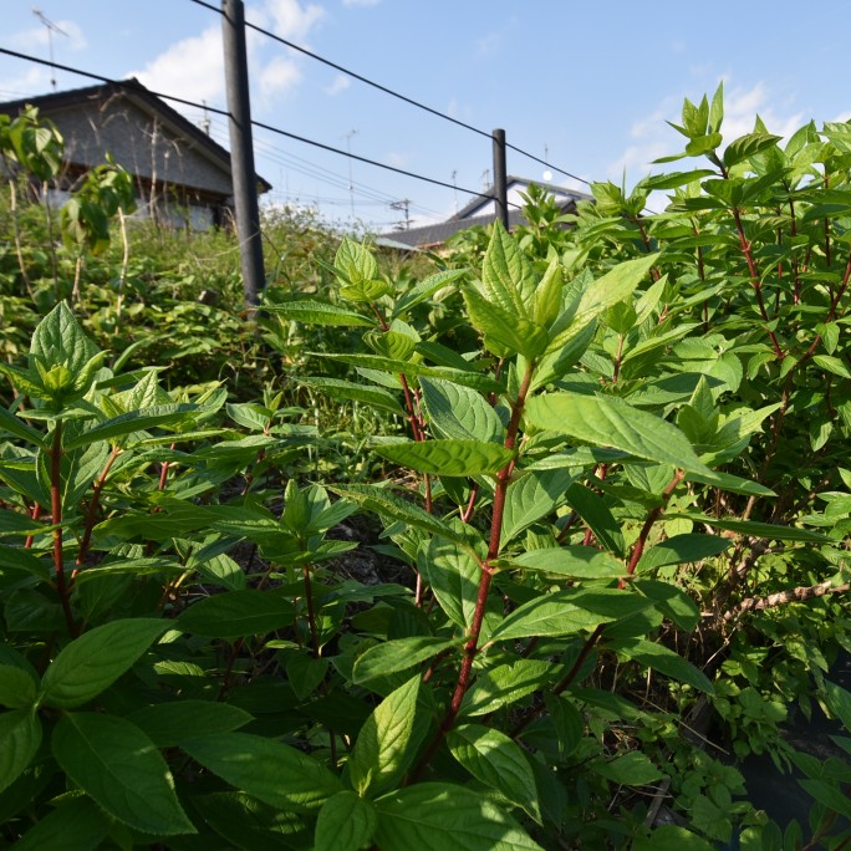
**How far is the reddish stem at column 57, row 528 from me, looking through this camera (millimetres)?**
562 mm

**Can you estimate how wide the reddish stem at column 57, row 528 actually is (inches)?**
0.2 in

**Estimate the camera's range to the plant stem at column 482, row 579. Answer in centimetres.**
57.5 cm

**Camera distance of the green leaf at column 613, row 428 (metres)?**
0.483 m

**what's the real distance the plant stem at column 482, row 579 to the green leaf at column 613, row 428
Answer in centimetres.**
16.6 cm

